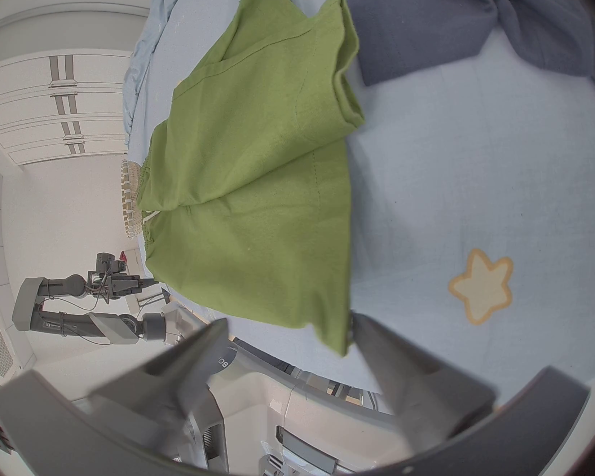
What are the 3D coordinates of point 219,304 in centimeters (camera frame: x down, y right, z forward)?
(7.1, -8.2, 18.3)

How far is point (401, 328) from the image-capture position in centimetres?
10.1

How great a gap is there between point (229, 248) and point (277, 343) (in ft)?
0.372

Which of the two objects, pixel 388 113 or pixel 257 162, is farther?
pixel 257 162

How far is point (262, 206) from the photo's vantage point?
0.478ft

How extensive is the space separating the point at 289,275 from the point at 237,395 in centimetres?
22.7

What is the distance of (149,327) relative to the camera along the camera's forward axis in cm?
39.3

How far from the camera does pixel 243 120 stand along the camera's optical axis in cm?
12.2

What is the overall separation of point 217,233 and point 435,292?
19.6 centimetres

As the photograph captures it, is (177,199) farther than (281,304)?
Yes

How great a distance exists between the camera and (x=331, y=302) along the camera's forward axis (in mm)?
112

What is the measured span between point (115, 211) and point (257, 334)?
350.3 centimetres

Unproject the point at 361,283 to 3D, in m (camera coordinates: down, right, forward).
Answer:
(0.028, 0.040, 0.112)

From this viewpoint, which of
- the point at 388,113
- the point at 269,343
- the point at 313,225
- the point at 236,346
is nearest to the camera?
the point at 388,113

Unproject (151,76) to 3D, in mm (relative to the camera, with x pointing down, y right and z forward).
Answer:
(-524, -469, 368)

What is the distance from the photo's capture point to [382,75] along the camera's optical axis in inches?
2.88

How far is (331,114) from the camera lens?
2.89 inches

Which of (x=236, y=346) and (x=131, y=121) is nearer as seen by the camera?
(x=236, y=346)

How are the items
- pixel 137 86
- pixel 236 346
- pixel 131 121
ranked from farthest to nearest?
pixel 131 121
pixel 137 86
pixel 236 346

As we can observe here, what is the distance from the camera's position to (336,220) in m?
0.104

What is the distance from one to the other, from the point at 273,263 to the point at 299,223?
0.042m

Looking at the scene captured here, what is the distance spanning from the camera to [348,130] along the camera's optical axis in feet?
0.259

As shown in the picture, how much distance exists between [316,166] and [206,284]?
0.565 feet
